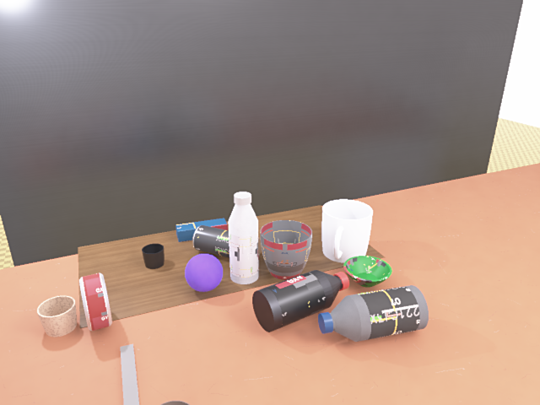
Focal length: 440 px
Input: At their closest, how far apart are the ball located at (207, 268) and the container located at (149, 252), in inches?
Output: about 3.3 in
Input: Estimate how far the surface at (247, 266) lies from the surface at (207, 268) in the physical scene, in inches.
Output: about 3.0 in
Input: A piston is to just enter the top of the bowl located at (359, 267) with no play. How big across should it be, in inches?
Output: about 3.1 in
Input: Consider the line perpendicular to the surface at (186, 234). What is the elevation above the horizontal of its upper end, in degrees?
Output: about 1 deg
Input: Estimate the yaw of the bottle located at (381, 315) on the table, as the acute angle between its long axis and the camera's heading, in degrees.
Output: about 75 deg
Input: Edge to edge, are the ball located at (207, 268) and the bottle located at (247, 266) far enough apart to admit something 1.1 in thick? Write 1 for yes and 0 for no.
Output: 0
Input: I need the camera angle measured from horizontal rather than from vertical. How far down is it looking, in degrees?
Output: about 24 deg
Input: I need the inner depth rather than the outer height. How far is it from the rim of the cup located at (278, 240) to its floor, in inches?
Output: about 3.3 in
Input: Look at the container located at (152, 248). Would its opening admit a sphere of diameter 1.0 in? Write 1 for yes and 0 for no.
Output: 1
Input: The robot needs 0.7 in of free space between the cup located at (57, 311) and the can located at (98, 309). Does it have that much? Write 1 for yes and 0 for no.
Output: 0
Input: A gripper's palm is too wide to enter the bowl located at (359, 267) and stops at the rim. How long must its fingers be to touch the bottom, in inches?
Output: about 0.9 in
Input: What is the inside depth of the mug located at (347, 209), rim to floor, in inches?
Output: about 3.6 in
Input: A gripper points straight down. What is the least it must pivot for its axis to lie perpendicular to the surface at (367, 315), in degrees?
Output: about 50 deg
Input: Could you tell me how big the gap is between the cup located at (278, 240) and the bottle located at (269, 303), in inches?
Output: about 1.7 in
